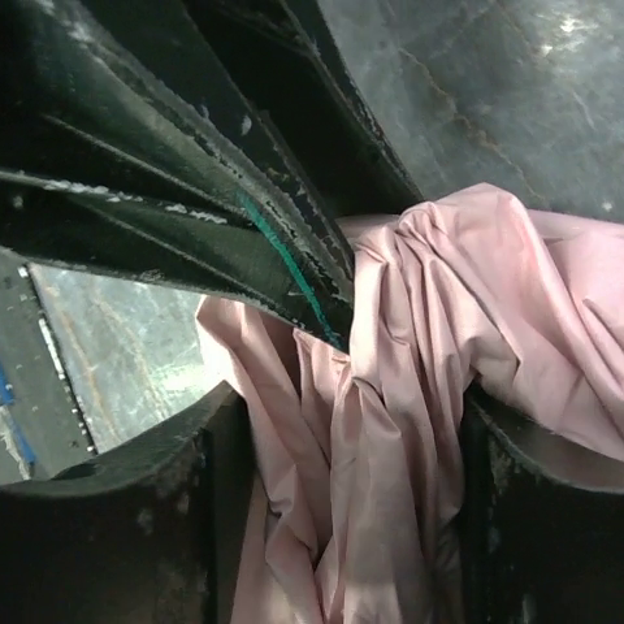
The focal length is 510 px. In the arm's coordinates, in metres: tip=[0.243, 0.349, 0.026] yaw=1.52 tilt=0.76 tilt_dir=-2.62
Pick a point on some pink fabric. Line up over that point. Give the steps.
Pink fabric: at (623, 334)
Where the gripper would land: (346, 374)
Offset right in the picture ≈ 0.070 m
Offset up in the picture ≈ 0.026 m
Picture right, in the arm's axes = (cos(yaw), sin(yaw)) = (cos(1.52), sin(1.52)) = (0.051, 0.999)
Picture up, in the arm's axes = (-sin(yaw), cos(yaw)) = (-0.999, 0.051)
Move = offset right × picture right + offset up × picture up = 0.070 × (0.051, 0.999) + 0.026 × (-0.999, 0.051) = (-0.022, 0.071) m
Goal = tip + move = (0.243, 0.349) + (-0.022, 0.071) = (0.221, 0.420) m
Distance to move = √((-0.022)² + 0.071²) = 0.074 m
Lined up before moving (within 0.02 m)? 0.074 ≥ 0.02, so no
